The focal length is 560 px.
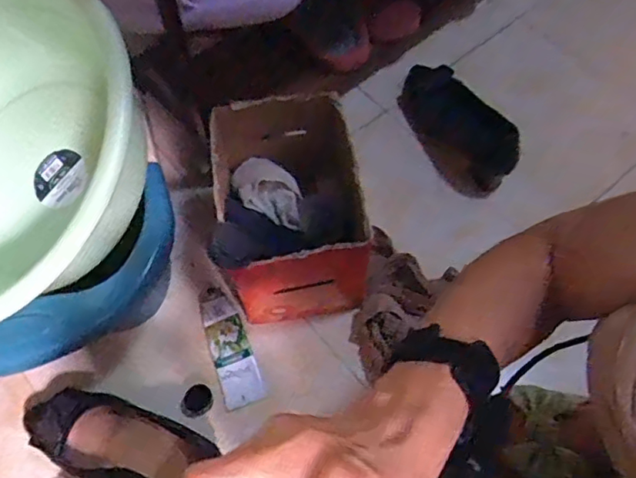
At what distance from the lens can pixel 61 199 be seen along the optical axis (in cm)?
62.5

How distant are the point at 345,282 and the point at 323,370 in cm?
10.7

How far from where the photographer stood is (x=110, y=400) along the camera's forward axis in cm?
62.6

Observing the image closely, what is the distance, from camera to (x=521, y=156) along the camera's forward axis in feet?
2.50

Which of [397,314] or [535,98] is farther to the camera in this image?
[535,98]

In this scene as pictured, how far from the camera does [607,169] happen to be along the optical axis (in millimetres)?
780

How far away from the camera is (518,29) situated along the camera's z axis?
2.973ft

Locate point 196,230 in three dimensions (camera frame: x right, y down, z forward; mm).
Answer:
(-169, -12, 786)

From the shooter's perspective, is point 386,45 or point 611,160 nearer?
point 611,160

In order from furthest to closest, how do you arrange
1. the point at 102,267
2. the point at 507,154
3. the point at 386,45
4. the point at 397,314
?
the point at 386,45, the point at 507,154, the point at 397,314, the point at 102,267

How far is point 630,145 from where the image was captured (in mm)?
787

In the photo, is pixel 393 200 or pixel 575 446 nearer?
pixel 575 446

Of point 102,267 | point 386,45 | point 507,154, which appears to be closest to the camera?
point 102,267

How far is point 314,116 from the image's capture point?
0.66 meters

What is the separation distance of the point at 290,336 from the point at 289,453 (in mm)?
447

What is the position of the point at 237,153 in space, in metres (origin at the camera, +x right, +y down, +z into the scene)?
(-0.099, -0.106, 0.696)

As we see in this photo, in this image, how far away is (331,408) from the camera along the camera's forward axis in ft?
2.14

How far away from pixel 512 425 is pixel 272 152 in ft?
1.35

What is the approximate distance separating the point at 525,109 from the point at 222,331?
53.9 centimetres

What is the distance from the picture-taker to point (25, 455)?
2.066 ft

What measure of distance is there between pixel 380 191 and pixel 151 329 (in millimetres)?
352

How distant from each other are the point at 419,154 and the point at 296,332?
0.31 meters

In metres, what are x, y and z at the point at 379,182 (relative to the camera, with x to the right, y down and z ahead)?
(0.085, -0.078, 0.774)
